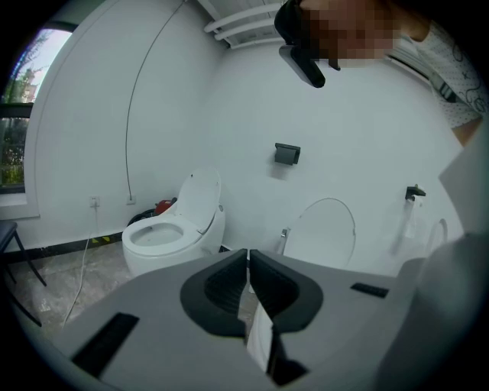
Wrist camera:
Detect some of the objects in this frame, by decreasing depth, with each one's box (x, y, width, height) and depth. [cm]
black toilet paper holder: [275, 143, 25, 23]; 73.1 cm
white toilet: [122, 167, 103, 109]; 66.1 cm
white toilet: [247, 199, 109, 172]; 49.4 cm

